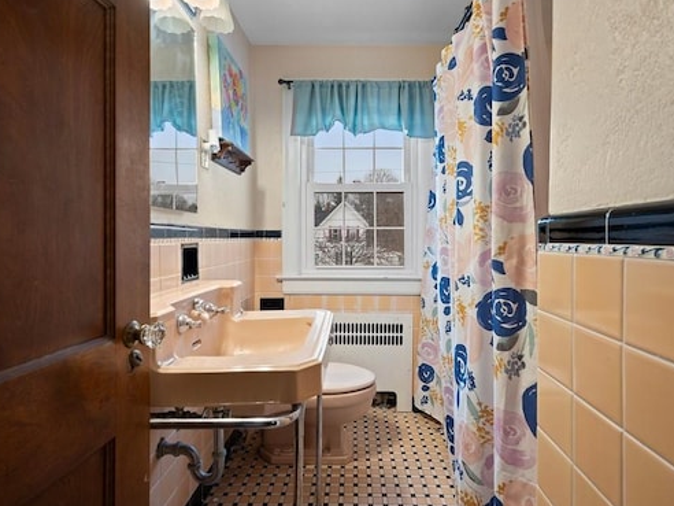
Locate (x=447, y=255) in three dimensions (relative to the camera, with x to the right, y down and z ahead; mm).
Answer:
(538, 11, 1922)

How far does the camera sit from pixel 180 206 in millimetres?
1474

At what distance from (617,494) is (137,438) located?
0.84 metres

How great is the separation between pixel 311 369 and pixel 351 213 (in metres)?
1.75

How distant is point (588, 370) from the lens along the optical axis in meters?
0.56

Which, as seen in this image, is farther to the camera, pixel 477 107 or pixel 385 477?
pixel 385 477

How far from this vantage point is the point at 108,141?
29.0 inches

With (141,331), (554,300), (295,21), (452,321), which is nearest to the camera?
(554,300)

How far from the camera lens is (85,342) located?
27.4 inches

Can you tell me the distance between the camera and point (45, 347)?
616 mm

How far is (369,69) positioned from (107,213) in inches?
85.1

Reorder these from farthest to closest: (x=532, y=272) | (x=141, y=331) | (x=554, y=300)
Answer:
(x=532, y=272), (x=141, y=331), (x=554, y=300)

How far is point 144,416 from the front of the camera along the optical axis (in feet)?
2.90

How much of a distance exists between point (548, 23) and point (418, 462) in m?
1.85

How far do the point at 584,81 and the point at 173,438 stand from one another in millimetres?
1505

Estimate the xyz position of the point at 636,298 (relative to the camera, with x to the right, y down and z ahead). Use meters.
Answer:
(0.36, 0.05, 0.47)

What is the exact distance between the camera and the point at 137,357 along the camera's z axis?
2.72 ft

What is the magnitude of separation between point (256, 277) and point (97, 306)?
183 centimetres

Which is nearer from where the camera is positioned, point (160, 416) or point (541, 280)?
point (541, 280)

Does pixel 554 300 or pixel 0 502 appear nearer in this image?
pixel 0 502

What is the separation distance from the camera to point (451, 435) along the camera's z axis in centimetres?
186

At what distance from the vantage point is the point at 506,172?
1173 millimetres

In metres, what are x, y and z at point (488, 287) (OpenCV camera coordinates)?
(0.51, 0.11, 1.34)
